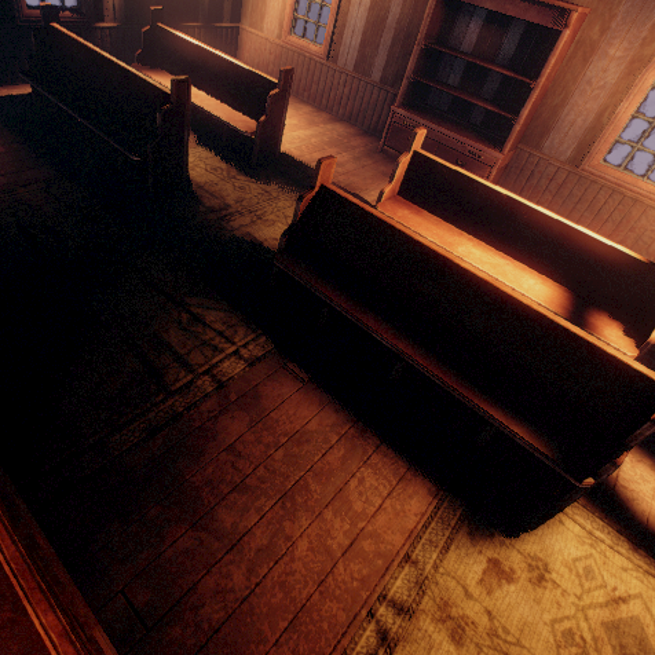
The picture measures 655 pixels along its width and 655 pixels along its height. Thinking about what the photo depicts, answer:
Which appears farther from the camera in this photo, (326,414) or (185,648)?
(326,414)

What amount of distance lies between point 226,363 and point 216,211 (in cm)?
230

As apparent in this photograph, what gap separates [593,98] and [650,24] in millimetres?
928

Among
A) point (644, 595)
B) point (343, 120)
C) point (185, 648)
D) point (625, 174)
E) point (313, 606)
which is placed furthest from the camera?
point (343, 120)

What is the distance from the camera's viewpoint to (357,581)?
277 centimetres

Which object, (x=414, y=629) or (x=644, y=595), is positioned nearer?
(x=414, y=629)

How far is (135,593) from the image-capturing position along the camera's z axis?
7.94 feet

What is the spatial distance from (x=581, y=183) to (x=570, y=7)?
2340 mm

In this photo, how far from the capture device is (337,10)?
24.2ft

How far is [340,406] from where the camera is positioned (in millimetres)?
3598

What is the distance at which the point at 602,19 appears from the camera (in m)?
5.55

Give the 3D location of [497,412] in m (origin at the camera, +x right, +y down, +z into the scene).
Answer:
(1.17, 0.57, 3.26)

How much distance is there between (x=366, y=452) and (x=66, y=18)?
781 centimetres

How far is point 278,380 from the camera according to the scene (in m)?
3.62

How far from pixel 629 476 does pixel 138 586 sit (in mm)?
3703

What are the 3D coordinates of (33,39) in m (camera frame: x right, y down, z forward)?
(-4.03, -3.95, 5.39)

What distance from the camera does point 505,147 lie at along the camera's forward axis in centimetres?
642

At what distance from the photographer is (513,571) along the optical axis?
3020mm

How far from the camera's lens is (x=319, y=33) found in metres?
14.1

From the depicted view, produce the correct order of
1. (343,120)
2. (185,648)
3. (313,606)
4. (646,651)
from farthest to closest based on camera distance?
(343,120), (646,651), (313,606), (185,648)

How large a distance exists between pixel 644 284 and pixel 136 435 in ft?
14.9

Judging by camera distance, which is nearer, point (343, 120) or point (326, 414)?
point (326, 414)

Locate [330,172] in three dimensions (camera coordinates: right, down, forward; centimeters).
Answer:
(2, -141, 387)
